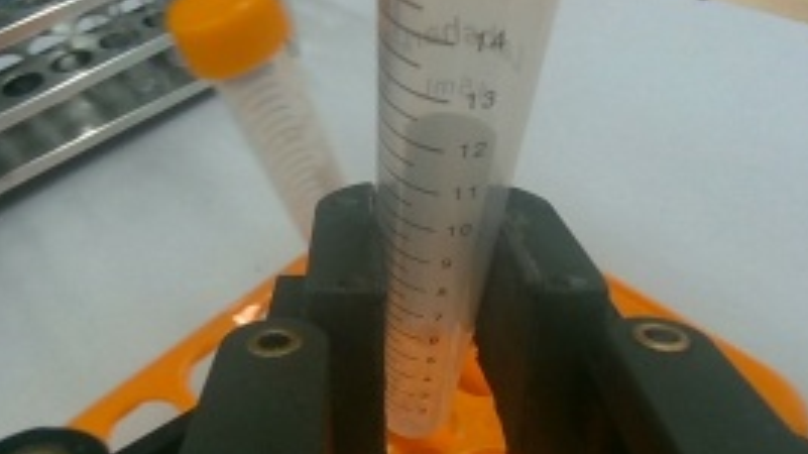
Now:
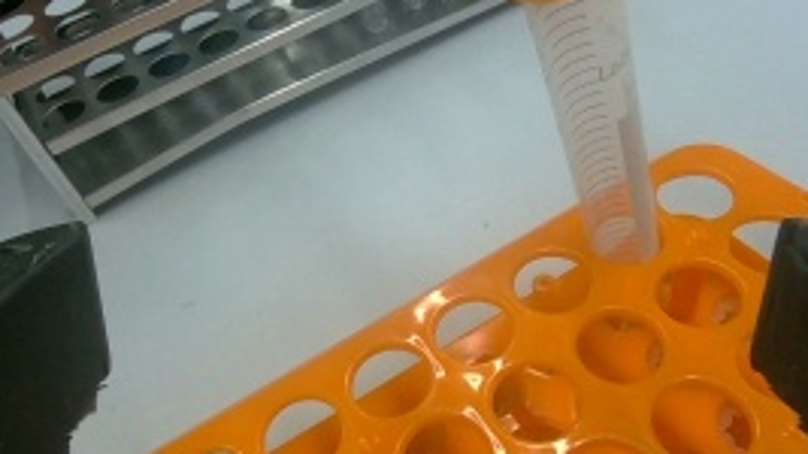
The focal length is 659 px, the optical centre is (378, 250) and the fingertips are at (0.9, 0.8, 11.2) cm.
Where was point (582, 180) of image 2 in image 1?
[303, 224]
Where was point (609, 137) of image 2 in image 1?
[317, 187]
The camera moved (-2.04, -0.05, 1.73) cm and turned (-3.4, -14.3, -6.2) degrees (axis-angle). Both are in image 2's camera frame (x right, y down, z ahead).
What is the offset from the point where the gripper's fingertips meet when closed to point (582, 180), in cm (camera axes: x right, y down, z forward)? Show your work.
Match in image 1: (303, 224)
Lens distortion: small
With the camera's turn undone = (303, 224) rotated by (3.4, 14.3, 6.2) degrees = (474, 185)
Parallax in x = 474 - 582 = -108 px
Pixels from centre = 474 - 378 = 96 px
Depth = (focal length * move right - pixels from centre * move ahead) / parallax = (659 * (-2.04) - 96 * 1.73) / (-108) = (-1344.36 - 166.08) / (-108) = -1510.44 / (-108) = 14.0 cm
Right of the camera = (x - centre x) * depth / focal length = (582 - 378) * 14.0 / 659 = 4.3 cm
Down from the camera = (y - centre y) * depth / focal length = (180 - 250) * 14.0 / 659 = -1.5 cm
From the fingertips = (right, down, depth) - fingertips = (4.3, -1.5, 14.0) - (0.9, 0.8, 11.2) = (3.4, -2.3, 2.8) cm
Between the fingers? no
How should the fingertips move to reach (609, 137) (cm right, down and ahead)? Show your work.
Match in image 1: (317, 187)
Lens distortion: small
With the camera's turn undone = (317, 187) rotated by (3.4, 14.3, 6.2) degrees = (492, 149)
Parallax in x = 492 - 609 = -117 px
Pixels from centre = 492 - 378 = 114 px
Depth = (focal length * move right - pixels from centre * move ahead) / parallax = (659 * (-2.04) - 114 * 1.73) / (-117) = (-1344.36 - 197.22) / (-117) = -1541.58 / (-117) = 13.2 cm
Right of the camera = (x - centre x) * depth / focal length = (609 - 378) * 13.2 / 659 = 4.6 cm
Down from the camera = (y - centre y) * depth / focal length = (137 - 250) * 13.2 / 659 = -2.3 cm
From the fingertips = (right, down, depth) - fingertips = (4.6, -2.3, 13.2) - (0.9, 0.8, 11.2) = (3.7, -3.1, 2.0) cm
Between the fingers? no
